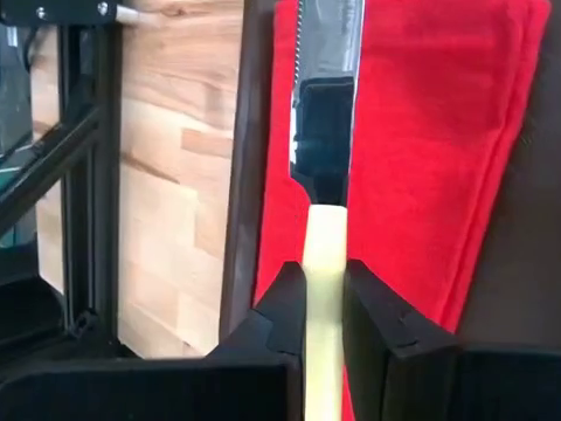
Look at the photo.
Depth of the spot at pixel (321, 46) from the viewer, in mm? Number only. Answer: 88
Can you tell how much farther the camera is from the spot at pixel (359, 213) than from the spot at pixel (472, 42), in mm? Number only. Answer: 39
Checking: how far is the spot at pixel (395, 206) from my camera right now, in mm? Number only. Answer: 175
